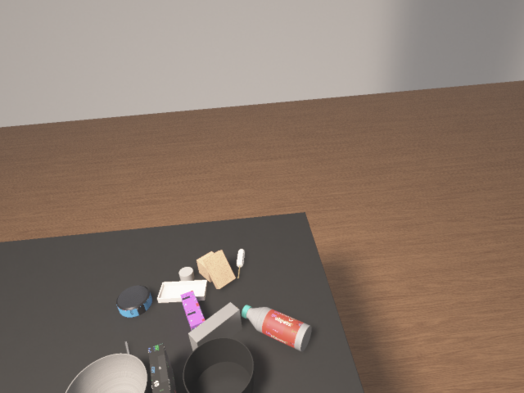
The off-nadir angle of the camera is 59°.
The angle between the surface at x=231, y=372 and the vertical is 90°.
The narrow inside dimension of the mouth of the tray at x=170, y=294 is 0.056 metres.
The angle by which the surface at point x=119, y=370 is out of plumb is 27°.
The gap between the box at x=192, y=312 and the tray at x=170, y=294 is 0.008 metres.
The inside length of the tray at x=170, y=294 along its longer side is 0.121 metres.
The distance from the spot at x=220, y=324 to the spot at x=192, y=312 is 0.093 metres.
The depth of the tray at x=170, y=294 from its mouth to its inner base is 0.013 metres.
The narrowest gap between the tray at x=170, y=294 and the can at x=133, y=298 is 0.017 metres.
